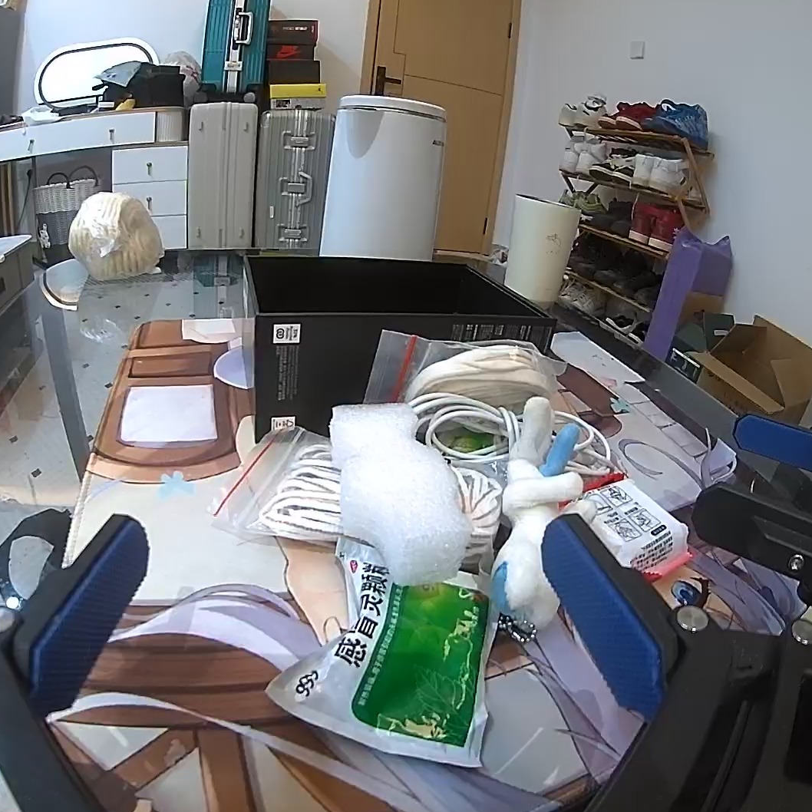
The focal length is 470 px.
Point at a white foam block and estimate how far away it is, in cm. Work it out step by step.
Location: (396, 493)
Endpoints: (340, 500), (459, 485)
Span in the image = √((459 - 340)² + (500 - 485)²) = 120 px
Actual span ≈ 4.1 cm
Depth = focal length · actual span / span in the image = 470 · 4.1 / 120 = 16.1 cm
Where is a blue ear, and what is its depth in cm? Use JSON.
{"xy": [562, 450], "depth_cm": 19.7}
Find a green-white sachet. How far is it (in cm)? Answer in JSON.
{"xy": [411, 654], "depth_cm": 13.6}
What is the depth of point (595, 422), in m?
0.306
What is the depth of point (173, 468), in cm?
22.1
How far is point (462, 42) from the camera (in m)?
2.126
